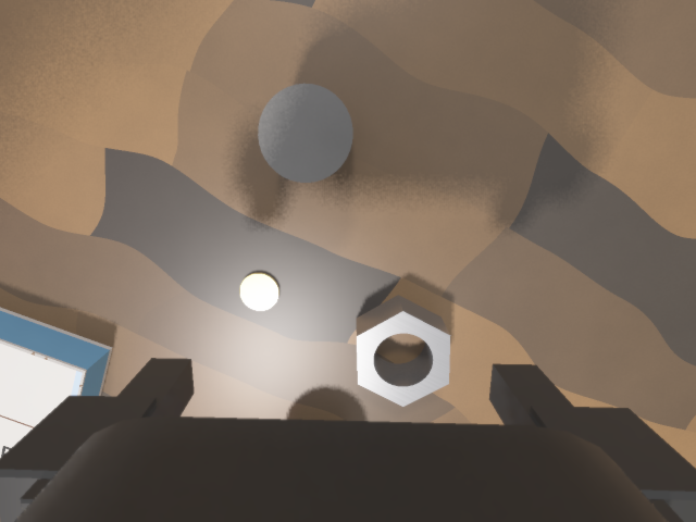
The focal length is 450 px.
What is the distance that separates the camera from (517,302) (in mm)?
205

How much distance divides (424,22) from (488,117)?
45mm

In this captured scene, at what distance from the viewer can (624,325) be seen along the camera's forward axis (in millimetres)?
207

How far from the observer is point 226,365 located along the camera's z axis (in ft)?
0.70

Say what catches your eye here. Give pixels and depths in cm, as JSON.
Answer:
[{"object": "nut", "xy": [409, 373], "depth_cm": 20.3}, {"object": "cylinder", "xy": [305, 133], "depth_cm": 14.4}, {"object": "coin", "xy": [259, 291], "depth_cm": 20.2}]

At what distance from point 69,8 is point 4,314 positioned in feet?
0.47

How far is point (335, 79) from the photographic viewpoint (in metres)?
0.18

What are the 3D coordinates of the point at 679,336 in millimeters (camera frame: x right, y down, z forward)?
(145, 33, 208)

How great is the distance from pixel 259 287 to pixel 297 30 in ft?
0.36

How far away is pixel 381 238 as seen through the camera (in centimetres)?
19.7

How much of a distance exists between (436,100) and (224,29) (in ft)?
0.29

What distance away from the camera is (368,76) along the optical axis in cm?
18.0

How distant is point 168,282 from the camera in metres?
0.20

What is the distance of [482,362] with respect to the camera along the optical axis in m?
0.21

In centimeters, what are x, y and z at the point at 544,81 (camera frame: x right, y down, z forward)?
(7.6, -7.0, 18.0)
